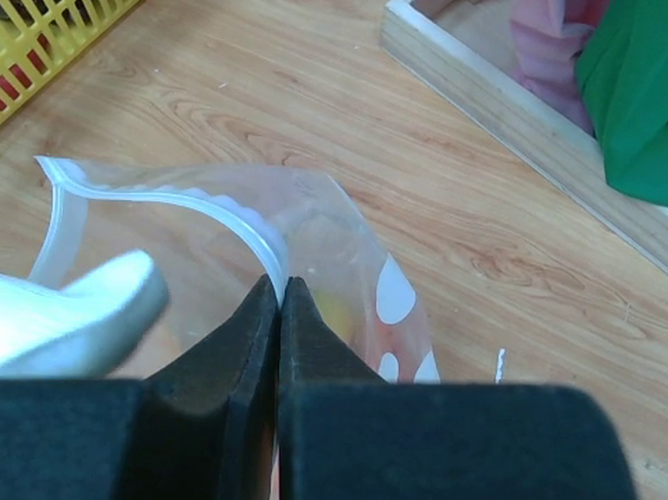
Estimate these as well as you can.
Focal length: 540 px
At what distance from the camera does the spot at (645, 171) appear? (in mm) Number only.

362

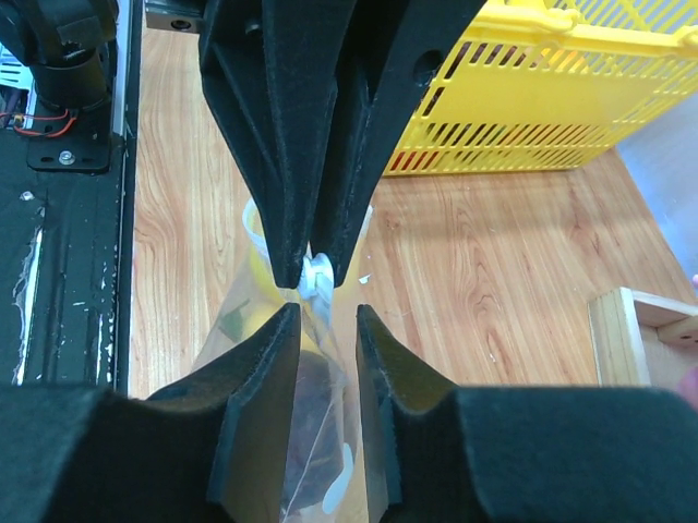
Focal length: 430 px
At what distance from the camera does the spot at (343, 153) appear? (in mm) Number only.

119

